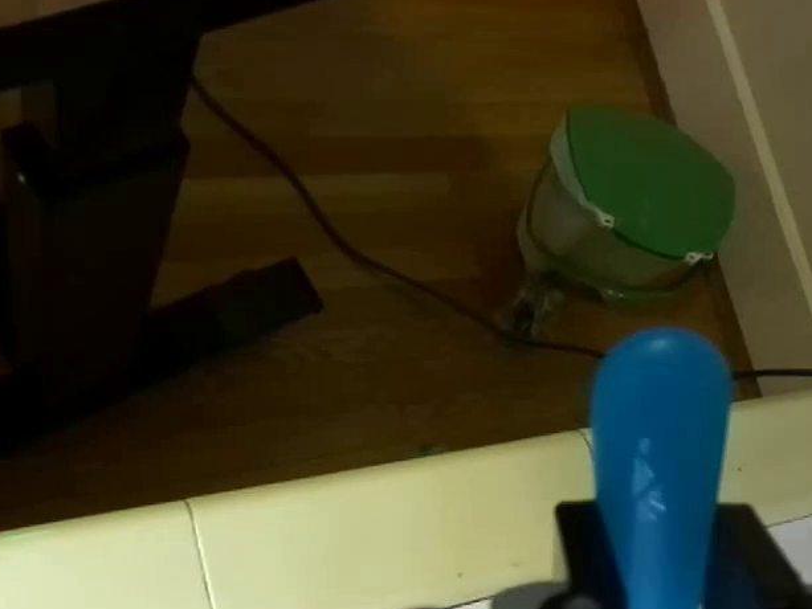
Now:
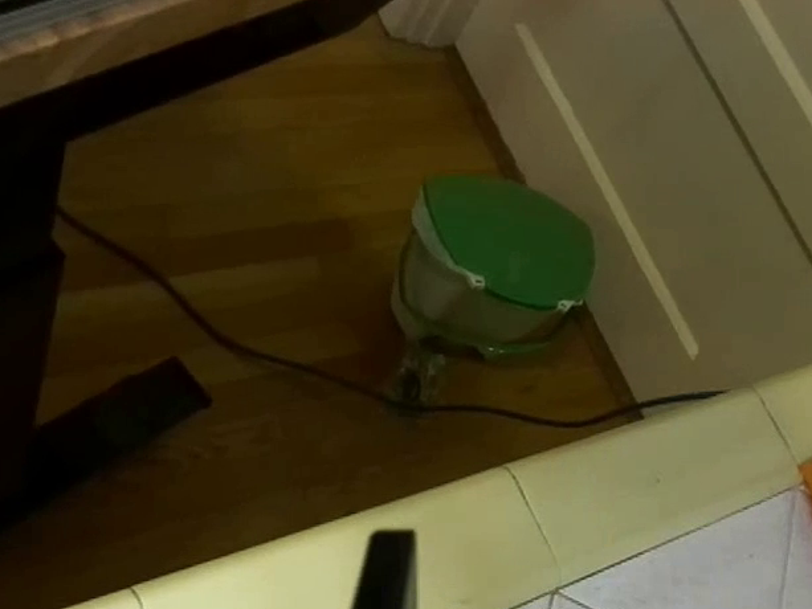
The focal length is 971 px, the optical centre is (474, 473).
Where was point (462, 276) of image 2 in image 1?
[592, 213]
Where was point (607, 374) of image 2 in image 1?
[727, 333]
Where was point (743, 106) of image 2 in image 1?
out of view
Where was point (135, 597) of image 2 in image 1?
[188, 512]
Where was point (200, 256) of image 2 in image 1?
[334, 158]
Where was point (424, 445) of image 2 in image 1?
[527, 380]
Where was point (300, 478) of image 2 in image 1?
[399, 395]
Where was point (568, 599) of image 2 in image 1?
hidden
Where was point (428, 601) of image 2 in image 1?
[483, 560]
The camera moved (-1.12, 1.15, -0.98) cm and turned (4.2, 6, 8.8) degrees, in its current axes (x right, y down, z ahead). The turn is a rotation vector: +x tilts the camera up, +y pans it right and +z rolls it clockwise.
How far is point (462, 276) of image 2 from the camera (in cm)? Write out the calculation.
Same point in image 1: (592, 213)
Lens distortion: small
With the camera's turn undone = (592, 213) rotated by (-4.2, -6, -8.8) degrees = (454, 282)
Parallax in x = 454 - 462 = -8 px, too small to triangulate
Estimated depth ≈ 129.0 cm
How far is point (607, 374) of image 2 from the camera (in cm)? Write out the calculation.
Same point in image 1: (727, 333)
Lens distortion: small
With the camera's turn undone = (727, 333) rotated by (-4.2, -6, -8.8) degrees = (601, 379)
Parallax in x = 601 - 607 = -6 px, too small to triangulate
Estimated depth ≈ 163.7 cm
